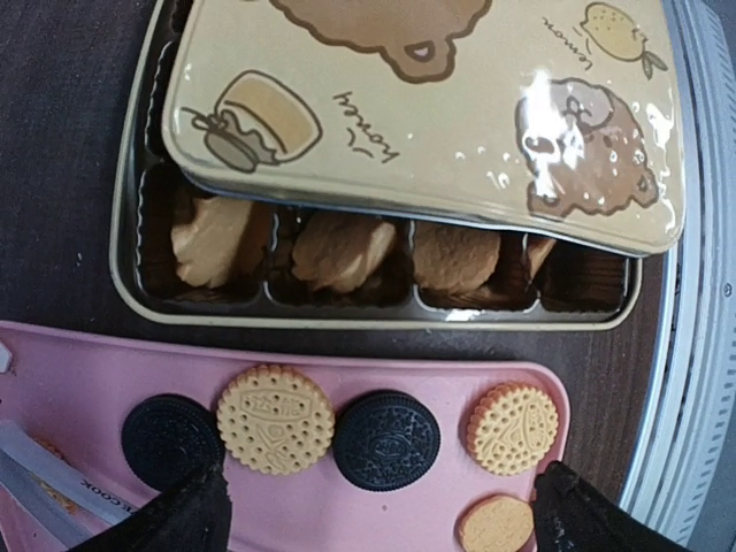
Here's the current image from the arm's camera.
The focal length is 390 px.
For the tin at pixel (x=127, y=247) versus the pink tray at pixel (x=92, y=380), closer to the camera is the tin.
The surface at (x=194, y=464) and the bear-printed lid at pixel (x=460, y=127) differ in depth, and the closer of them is the bear-printed lid at pixel (x=460, y=127).
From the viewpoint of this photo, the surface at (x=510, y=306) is 12.1 centimeters away.
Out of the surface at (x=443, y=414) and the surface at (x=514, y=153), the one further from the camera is the surface at (x=443, y=414).
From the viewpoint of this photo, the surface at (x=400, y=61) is 10.1 centimeters away.
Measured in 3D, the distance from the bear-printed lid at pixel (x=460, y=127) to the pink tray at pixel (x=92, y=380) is 17.8 centimeters.
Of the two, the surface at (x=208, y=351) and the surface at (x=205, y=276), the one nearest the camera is the surface at (x=205, y=276).
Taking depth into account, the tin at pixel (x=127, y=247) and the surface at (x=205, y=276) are 2.7 centimeters apart.
